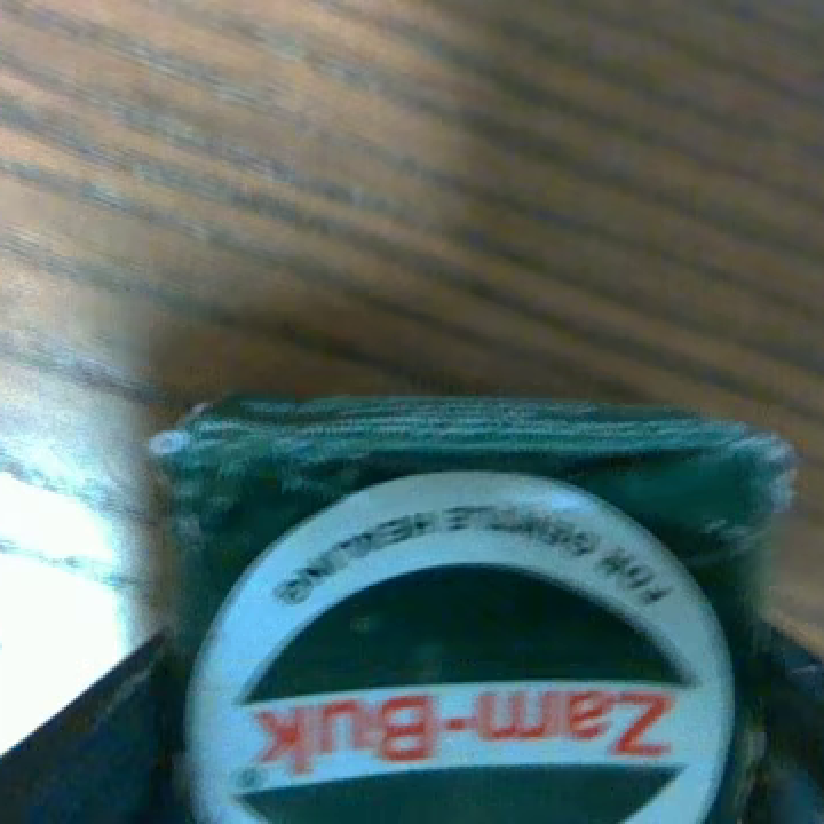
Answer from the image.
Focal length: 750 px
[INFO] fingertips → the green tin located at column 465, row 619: 2.9 centimeters.
